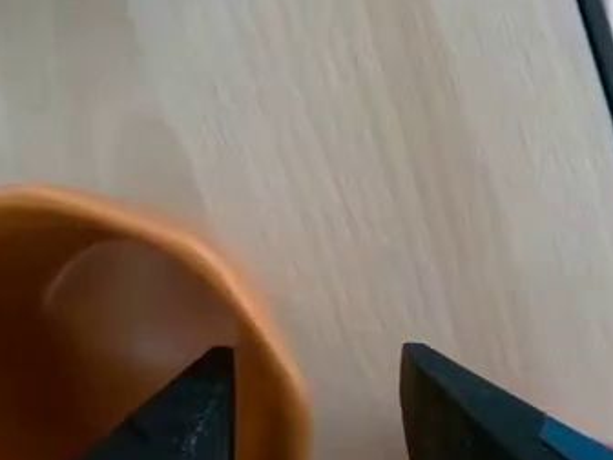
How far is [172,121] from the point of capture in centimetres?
17.7

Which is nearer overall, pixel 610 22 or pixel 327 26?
pixel 327 26

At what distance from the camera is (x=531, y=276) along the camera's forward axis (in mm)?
189

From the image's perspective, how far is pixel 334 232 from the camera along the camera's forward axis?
0.600ft

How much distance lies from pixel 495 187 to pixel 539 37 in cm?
4.5

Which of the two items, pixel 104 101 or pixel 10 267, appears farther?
pixel 104 101

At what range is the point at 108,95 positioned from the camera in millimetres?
175

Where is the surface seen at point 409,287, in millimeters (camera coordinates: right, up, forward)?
(32, -18, 186)

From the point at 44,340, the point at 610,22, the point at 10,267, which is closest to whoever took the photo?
the point at 10,267

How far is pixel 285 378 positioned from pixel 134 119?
0.12m

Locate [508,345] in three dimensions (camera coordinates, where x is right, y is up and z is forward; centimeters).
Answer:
(6.3, -3.7, 19.0)

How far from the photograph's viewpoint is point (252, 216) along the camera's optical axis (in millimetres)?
181

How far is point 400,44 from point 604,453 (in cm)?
13.8

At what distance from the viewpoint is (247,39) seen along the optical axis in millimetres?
177

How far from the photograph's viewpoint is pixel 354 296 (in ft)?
0.61

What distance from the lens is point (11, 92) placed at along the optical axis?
172 millimetres

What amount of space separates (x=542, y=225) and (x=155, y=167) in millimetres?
120

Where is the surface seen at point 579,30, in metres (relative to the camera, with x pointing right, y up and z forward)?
(0.080, 0.059, 0.185)

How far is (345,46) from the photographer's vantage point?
179 mm

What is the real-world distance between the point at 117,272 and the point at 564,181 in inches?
5.44

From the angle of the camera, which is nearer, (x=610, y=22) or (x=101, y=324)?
(x=101, y=324)

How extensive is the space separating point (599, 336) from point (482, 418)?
13.6cm

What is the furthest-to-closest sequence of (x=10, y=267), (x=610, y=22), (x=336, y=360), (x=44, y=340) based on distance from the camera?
(x=610, y=22) > (x=336, y=360) > (x=44, y=340) > (x=10, y=267)
